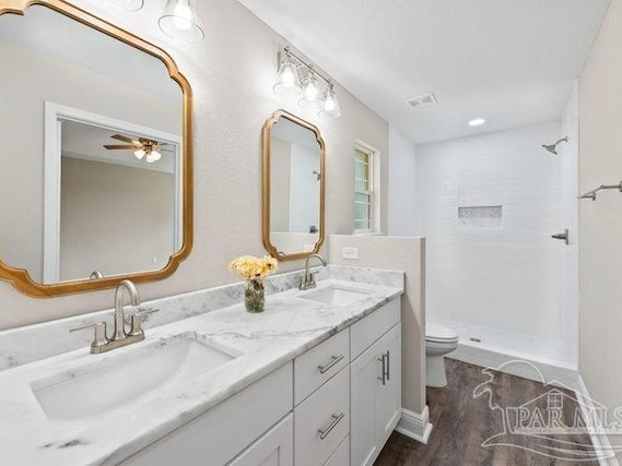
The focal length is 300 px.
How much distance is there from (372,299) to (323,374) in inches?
22.3

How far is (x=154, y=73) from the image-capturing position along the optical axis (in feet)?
3.77

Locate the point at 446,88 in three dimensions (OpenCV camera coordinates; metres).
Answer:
(1.05, -1.12, 2.39)

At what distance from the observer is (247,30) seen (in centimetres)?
154

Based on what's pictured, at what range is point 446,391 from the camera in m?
2.32

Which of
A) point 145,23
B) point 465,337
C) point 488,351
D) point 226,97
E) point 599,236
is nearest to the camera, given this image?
point 145,23

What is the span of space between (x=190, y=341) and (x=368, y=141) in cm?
232

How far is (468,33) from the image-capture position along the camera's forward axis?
1.73 meters

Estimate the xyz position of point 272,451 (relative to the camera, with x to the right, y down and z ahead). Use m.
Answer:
(-0.11, 0.62, 0.85)

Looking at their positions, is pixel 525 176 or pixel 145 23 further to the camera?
pixel 525 176

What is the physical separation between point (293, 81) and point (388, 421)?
1.96m

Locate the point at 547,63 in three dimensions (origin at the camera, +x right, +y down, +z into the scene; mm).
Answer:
(1539, -1109, 2039)

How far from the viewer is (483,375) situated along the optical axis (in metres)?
2.58

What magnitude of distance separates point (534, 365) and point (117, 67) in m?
3.33

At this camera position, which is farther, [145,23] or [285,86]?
[285,86]

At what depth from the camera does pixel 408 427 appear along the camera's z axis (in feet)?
6.04

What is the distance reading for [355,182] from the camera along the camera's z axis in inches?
104

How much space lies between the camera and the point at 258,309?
4.29 ft

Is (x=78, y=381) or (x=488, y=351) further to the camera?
(x=488, y=351)

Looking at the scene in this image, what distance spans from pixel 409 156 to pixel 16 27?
3539 mm

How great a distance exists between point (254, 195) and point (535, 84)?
90.6 inches

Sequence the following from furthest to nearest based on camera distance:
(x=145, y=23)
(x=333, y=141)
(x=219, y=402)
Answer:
(x=333, y=141), (x=145, y=23), (x=219, y=402)

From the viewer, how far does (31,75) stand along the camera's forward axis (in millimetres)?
844
